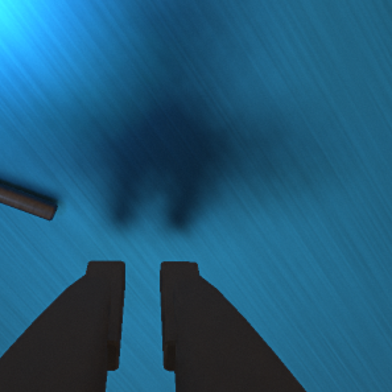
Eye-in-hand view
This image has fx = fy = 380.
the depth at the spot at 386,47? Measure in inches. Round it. 3 inches
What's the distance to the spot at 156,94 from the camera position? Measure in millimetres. 85 millimetres
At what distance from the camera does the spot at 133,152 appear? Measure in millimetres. 92 millimetres
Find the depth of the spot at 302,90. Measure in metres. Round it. 0.09 metres
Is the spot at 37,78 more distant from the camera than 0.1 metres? no
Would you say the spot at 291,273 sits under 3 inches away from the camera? no
